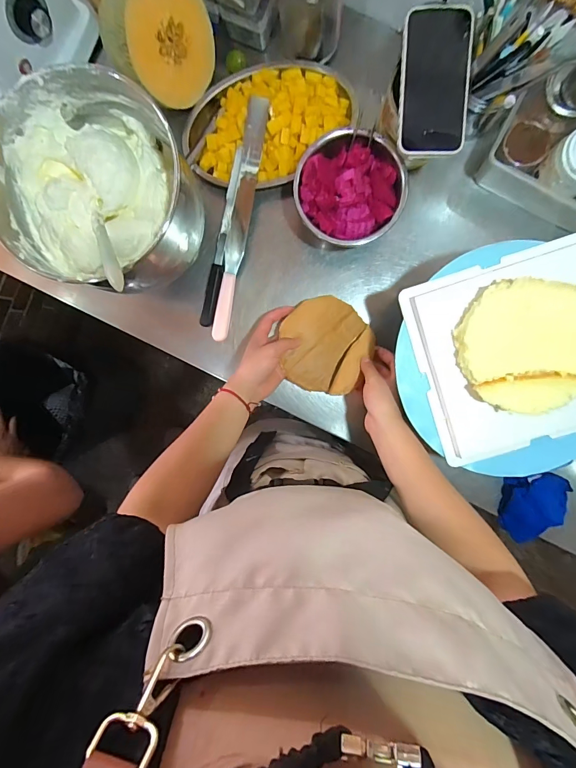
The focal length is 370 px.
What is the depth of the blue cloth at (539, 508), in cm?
60.7
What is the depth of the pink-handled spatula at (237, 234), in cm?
58.4
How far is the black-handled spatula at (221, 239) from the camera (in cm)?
58.8
